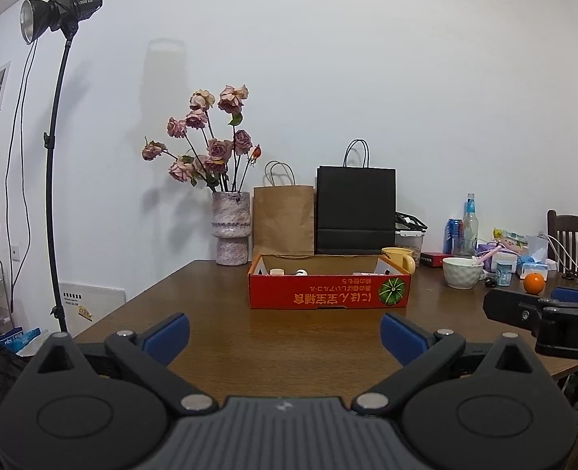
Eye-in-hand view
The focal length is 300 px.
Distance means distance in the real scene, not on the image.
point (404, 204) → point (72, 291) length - 59 inches
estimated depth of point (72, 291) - 45 inches
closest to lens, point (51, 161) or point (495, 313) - point (495, 313)
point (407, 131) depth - 40 inches
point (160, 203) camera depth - 43 inches
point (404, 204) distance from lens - 41 inches
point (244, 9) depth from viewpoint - 38 inches
